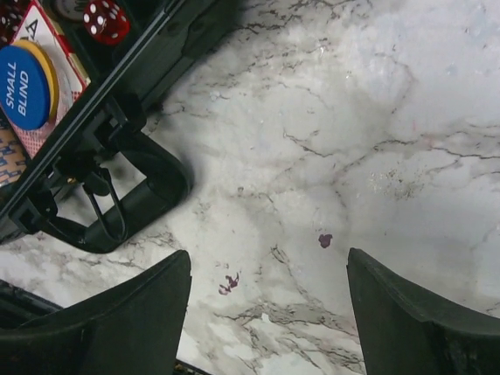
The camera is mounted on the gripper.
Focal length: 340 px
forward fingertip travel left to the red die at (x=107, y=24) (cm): 12.2
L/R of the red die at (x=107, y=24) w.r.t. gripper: left
